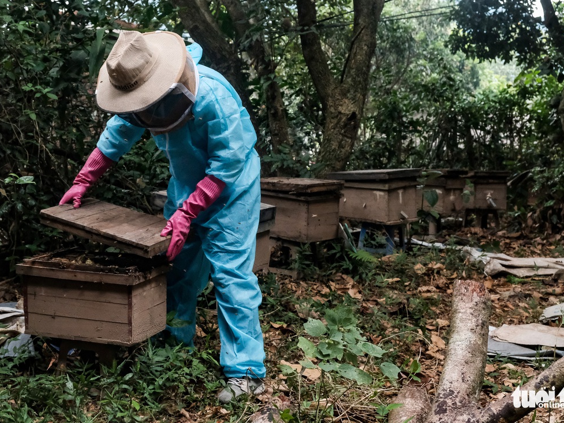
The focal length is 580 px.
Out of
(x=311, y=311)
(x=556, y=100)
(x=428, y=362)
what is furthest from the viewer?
(x=556, y=100)

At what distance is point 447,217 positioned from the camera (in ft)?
27.8

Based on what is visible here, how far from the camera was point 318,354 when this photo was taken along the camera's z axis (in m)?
2.53

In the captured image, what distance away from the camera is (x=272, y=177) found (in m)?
5.85

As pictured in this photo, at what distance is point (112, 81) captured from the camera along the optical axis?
9.33ft

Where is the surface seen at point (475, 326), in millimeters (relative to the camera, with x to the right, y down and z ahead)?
(946, 565, 2806)

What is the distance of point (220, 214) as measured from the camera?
3126mm

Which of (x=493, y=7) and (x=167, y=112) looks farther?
(x=493, y=7)

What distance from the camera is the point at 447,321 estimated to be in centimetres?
414

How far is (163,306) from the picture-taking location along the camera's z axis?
10.1 ft

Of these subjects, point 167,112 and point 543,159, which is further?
point 543,159

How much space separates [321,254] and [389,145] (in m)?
3.92

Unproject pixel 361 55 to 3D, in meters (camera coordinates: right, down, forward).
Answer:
(0.89, -1.75, 6.45)

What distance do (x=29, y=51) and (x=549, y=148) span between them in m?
7.92

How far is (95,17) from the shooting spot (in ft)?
13.5

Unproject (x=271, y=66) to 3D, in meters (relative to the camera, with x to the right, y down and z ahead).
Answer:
(-0.12, -1.56, 6.17)

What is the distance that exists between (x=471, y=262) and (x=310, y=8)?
3.25m

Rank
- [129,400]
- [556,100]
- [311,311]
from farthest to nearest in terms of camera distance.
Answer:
[556,100] > [311,311] > [129,400]

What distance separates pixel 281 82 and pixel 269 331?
3696 millimetres

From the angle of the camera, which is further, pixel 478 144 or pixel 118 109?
pixel 478 144

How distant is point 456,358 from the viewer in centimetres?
265

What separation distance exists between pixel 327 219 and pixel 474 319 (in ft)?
7.86

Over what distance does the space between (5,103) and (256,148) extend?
2709mm
